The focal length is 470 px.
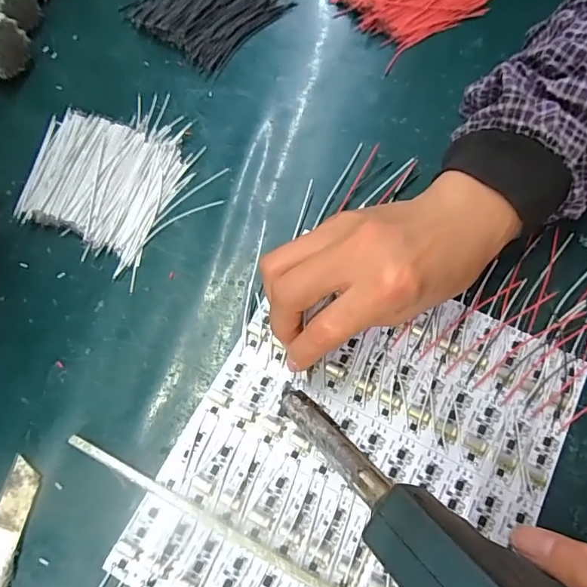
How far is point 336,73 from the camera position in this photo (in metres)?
0.373

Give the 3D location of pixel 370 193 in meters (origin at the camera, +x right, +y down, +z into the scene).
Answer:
(0.053, -0.067, 0.325)

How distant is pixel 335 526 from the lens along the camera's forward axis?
0.818 ft

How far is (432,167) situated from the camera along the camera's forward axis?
34.0cm

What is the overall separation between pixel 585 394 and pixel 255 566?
0.220 metres

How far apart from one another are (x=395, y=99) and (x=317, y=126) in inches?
2.53

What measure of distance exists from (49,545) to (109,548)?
3.1 centimetres

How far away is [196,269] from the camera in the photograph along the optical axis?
309 millimetres

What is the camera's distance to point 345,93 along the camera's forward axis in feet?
1.196

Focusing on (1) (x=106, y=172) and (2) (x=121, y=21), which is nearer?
(1) (x=106, y=172)

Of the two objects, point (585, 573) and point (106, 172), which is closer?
point (585, 573)

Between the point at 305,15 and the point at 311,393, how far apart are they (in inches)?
12.11

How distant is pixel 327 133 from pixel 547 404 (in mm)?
234

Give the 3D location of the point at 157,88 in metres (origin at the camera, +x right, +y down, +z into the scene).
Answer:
(-0.102, -0.152, 0.364)

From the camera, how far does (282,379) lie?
280 millimetres

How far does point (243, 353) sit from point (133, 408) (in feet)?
0.237

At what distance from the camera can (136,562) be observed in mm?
240

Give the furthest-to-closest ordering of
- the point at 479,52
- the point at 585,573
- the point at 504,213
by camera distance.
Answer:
the point at 479,52 → the point at 504,213 → the point at 585,573

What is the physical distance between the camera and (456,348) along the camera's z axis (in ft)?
0.928

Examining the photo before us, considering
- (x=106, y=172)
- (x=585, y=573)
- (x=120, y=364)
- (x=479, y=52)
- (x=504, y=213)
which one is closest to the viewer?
(x=585, y=573)

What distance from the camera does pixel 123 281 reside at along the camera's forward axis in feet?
1.000

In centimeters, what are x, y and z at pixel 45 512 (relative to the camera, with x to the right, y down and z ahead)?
(-13.5, 12.0, 25.0)

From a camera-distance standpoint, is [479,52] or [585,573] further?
[479,52]
